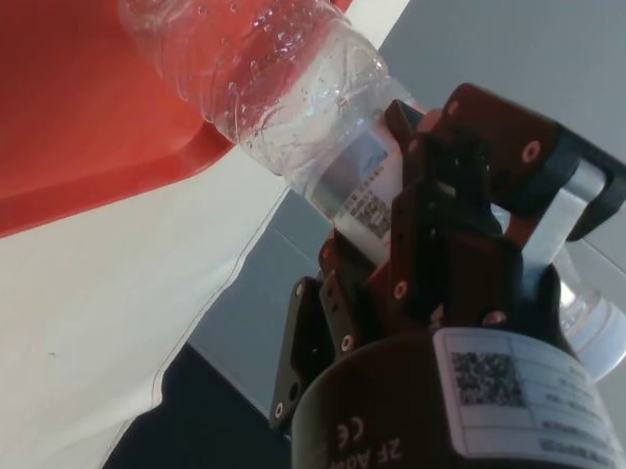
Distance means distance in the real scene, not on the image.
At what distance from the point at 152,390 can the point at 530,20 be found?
2.856ft

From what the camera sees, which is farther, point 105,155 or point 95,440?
point 95,440

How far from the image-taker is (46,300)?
0.393 meters

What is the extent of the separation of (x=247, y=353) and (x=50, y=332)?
3.721ft

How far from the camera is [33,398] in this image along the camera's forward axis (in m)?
0.492

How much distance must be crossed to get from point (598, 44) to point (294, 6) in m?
1.030

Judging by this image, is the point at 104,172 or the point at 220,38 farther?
the point at 104,172

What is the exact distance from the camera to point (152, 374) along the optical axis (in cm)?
75.4

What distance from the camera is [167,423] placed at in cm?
142.7

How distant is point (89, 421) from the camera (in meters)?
0.668

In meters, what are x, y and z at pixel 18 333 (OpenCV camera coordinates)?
(-0.180, 0.061, 0.394)

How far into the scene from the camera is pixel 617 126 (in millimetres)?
1112

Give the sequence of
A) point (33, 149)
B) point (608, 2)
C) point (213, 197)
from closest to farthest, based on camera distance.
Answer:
point (33, 149), point (213, 197), point (608, 2)

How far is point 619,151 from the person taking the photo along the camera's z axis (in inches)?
44.10

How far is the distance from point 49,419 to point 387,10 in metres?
0.453

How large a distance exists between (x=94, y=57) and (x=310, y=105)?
105 millimetres

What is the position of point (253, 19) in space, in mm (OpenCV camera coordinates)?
(-20, -72, 217)

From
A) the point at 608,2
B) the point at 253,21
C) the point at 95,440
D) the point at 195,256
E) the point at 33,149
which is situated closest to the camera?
the point at 253,21

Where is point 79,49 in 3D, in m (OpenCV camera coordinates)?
(-0.091, -0.072, 0.253)

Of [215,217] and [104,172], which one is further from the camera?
[215,217]

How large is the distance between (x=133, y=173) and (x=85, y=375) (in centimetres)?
27.7

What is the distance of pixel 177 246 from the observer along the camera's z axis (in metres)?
0.512

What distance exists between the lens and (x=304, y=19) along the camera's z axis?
0.215 metres
